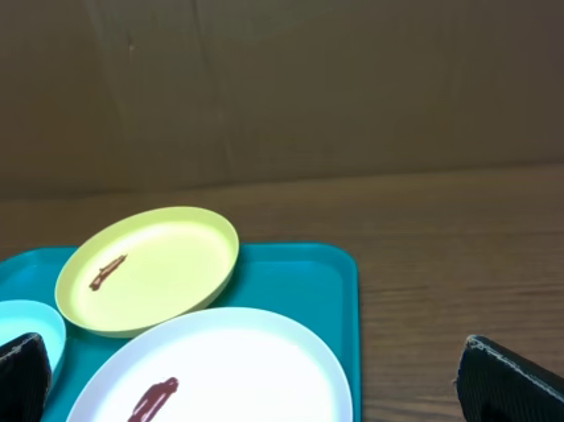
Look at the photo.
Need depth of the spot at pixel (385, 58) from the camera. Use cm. ~53.4 cm.
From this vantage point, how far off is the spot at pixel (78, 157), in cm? ~66.9 cm.
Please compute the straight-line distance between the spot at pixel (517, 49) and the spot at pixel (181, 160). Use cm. ~46.1 cm.
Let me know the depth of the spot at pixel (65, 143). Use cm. ~65.7 cm.
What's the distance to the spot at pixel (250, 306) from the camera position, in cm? ~38.9 cm.
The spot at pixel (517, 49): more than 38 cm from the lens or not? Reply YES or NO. YES.
